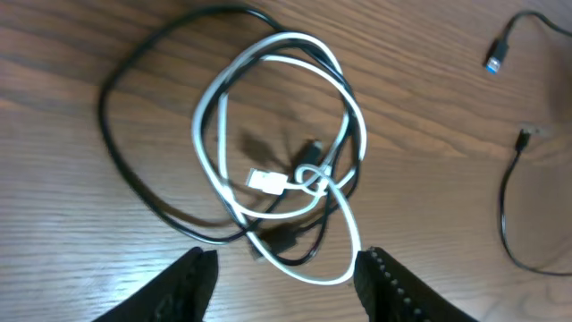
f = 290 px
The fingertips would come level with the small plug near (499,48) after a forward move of twenty-seven centimetres.
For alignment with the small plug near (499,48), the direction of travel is right.
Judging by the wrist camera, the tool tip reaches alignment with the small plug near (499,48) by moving up.
